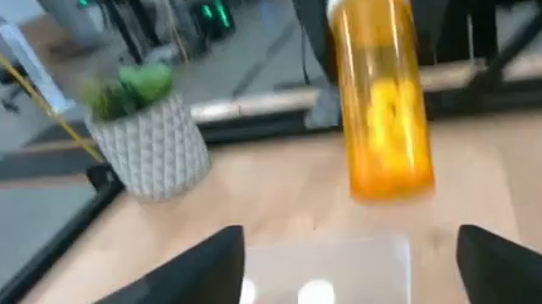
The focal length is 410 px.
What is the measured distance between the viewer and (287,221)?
0.46m

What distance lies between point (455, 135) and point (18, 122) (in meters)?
5.04

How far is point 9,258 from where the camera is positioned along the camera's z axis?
91.06 inches

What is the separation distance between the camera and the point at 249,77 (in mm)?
3587

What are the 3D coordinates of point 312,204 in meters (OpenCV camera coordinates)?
(0.049, 0.061, 0.471)

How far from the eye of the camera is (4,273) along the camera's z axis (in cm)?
219.7

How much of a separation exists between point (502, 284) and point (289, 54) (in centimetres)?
386.0

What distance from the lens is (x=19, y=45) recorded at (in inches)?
165.01

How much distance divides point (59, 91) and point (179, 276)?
4.99 metres

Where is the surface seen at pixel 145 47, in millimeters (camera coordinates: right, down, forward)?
(-1334, -1123, 4609)

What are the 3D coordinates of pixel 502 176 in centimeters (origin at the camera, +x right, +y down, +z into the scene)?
(24.5, 2.5, 40.5)

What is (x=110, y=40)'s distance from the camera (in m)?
5.86

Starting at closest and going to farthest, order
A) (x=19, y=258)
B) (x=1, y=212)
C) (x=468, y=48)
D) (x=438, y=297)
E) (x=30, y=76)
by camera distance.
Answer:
(x=438, y=297)
(x=468, y=48)
(x=19, y=258)
(x=1, y=212)
(x=30, y=76)

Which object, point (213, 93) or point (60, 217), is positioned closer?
point (60, 217)

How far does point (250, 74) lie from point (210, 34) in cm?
162.4

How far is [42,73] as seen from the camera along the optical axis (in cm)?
434.1

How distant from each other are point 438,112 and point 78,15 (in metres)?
5.90

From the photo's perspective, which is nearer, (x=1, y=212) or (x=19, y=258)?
(x=19, y=258)

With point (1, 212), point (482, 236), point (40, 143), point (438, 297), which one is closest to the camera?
point (482, 236)

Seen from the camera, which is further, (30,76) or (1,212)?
(30,76)

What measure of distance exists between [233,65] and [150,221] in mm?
3588

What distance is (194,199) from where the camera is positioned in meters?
0.57

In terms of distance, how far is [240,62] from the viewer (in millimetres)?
4064
